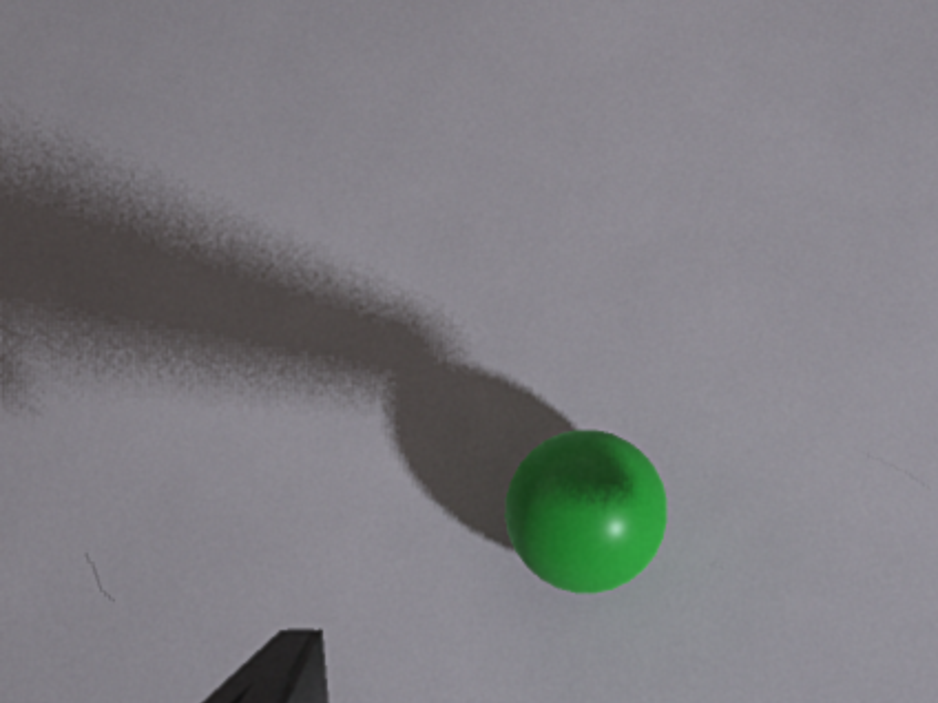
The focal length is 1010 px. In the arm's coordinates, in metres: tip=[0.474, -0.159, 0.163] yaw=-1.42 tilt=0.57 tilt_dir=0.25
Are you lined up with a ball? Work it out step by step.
Ball: pixel (587, 511)
Spot straight below the gripper: (647, 687)
Gap right in the picture ≈ -0.009 m
Gap up in the picture ≈ 0.028 m
Picture right, in the arm's axes = (cos(yaw), sin(yaw)) = (cos(-1.42), sin(-1.42)) = (0.150, -0.989)
Picture up, in the arm's axes = (-sin(yaw), cos(yaw)) = (0.989, 0.150)
Move = gap right × picture right + gap up × picture up = -0.009 × (0.150, -0.989) + 0.028 × (0.989, 0.150) = (0.026, 0.013) m
Target = tip + move = (0.474, -0.159) + (0.026, 0.013) = (0.500, -0.146) m
Length of the move = √(0.026² + 0.013²) = 0.029 m
Lined up (within 0.02 m)? 0.029 ≥ 0.02, so no
